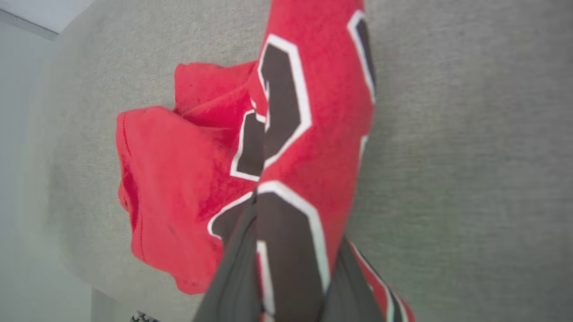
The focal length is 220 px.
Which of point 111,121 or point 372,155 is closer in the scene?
point 372,155

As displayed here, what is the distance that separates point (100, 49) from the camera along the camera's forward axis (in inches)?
11.91

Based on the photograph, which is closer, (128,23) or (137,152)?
(137,152)

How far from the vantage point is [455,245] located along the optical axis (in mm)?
112

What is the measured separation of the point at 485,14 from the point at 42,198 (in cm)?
56.5

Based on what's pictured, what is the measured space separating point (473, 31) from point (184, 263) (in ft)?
0.761

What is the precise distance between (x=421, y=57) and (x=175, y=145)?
16.1 centimetres

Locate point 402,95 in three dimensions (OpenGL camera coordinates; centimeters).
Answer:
(6.7, 3.7, -12.5)

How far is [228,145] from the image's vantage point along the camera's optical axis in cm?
13.9

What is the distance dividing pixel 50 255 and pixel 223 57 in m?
0.412

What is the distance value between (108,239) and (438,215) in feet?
1.053

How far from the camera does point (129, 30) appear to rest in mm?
272

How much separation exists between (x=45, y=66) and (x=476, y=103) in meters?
0.718

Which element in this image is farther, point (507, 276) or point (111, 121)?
point (111, 121)

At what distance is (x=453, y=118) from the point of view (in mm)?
114

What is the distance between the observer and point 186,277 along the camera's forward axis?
165mm

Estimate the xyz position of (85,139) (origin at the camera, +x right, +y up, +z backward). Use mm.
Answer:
(-265, 27, -280)

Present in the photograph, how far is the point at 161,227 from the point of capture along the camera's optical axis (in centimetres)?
16.7

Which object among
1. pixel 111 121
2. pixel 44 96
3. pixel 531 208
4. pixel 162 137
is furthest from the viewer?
pixel 44 96

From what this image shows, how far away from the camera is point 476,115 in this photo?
110 mm

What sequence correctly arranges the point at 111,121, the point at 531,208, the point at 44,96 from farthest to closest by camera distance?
the point at 44,96 > the point at 111,121 > the point at 531,208

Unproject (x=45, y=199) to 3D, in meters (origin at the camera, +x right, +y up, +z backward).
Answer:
(-0.381, -0.063, -0.327)

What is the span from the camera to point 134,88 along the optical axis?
0.789 feet
